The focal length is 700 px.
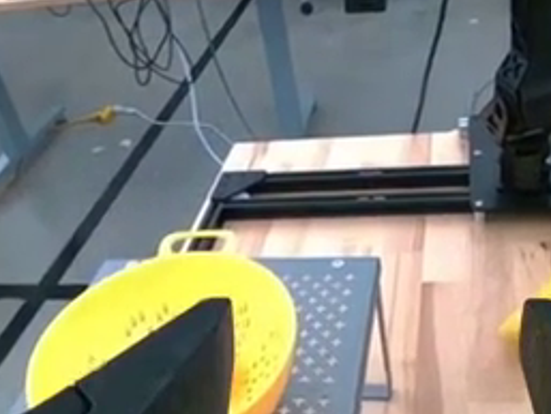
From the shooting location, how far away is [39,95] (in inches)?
138.15

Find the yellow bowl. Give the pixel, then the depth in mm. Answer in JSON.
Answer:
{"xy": [125, 307], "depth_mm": 449}

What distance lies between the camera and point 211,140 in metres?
2.835

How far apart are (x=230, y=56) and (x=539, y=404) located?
11.444 feet

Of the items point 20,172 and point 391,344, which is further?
point 20,172

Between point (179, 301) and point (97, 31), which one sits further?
point (97, 31)

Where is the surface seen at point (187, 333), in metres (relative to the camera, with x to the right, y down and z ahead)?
(-0.011, 0.017, 0.092)

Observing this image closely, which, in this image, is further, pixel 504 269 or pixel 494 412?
pixel 504 269

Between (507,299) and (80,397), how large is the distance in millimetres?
641

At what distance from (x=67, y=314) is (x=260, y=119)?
8.244 ft

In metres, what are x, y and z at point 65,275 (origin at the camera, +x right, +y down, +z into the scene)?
(-0.674, 0.222, 2.283)

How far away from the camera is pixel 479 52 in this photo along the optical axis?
3063 millimetres

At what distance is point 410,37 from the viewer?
3.292 meters

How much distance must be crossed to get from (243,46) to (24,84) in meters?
1.154

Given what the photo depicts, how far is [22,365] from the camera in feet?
6.486

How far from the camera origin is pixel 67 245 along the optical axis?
2.422 metres

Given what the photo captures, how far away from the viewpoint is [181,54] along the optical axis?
3.503 m

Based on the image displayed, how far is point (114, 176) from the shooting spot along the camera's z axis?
108.55 inches
